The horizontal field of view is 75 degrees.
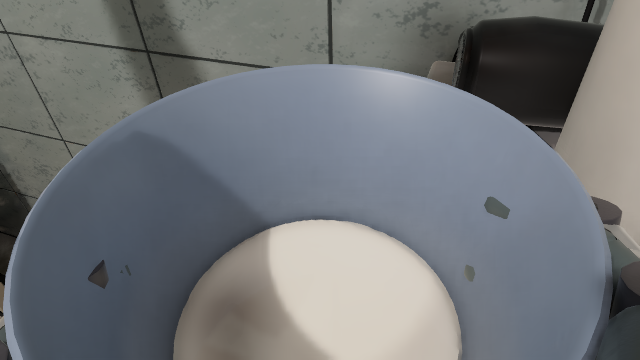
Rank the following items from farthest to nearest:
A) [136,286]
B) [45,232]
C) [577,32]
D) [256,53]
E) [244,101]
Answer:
[256,53]
[577,32]
[244,101]
[136,286]
[45,232]

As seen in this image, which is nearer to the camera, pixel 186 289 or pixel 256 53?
pixel 186 289

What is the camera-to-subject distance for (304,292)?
0.139m

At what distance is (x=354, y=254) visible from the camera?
150 mm

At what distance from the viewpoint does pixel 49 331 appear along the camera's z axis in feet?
0.245

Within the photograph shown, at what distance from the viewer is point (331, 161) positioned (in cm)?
15.3

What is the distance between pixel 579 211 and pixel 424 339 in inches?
2.42

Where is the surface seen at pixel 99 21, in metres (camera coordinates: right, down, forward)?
(-0.368, -0.265, 0.699)

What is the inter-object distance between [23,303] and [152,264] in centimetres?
5.2

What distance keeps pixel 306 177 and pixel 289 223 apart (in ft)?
0.066

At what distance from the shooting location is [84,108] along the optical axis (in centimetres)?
85.8

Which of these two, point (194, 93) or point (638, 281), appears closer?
point (638, 281)

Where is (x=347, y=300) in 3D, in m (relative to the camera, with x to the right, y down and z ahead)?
(0.009, 0.039, 0.136)

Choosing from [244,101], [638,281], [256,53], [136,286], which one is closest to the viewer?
[638,281]

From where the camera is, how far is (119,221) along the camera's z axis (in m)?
0.113

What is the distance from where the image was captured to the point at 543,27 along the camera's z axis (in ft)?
0.994

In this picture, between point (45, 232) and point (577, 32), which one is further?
point (577, 32)

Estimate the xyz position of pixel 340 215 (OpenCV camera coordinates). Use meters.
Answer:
(0.008, 0.014, 0.163)

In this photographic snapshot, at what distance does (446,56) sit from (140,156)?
0.487 metres

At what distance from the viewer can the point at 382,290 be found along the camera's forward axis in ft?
0.454

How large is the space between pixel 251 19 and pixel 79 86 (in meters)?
0.438

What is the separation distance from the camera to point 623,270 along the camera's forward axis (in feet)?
0.234

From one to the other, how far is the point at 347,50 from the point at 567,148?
1.259 feet
